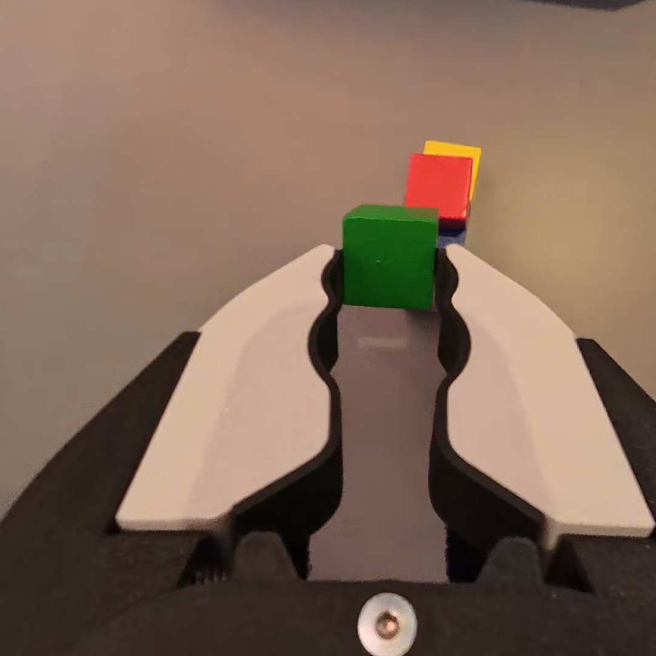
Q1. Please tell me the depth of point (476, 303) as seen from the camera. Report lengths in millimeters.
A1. 100 millimeters

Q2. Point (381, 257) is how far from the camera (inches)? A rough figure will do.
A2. 5 inches

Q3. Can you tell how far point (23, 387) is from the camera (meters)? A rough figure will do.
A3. 0.30 meters

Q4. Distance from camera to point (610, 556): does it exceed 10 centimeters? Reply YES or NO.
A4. NO

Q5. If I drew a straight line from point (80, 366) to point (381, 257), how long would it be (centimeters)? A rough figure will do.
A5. 22 centimeters

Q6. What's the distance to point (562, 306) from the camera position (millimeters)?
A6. 220 millimeters

